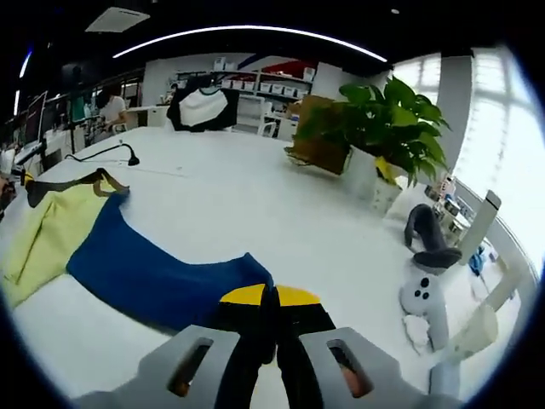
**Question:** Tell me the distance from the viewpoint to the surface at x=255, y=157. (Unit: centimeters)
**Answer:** 58.6

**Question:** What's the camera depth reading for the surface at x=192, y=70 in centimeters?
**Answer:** 398.3

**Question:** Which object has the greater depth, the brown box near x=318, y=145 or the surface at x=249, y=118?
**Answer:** surface at x=249, y=118

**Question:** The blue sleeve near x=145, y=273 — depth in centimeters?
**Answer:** 14.9

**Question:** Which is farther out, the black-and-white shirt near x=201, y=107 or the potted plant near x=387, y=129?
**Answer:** black-and-white shirt

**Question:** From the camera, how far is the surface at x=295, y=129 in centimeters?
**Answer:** 249.7

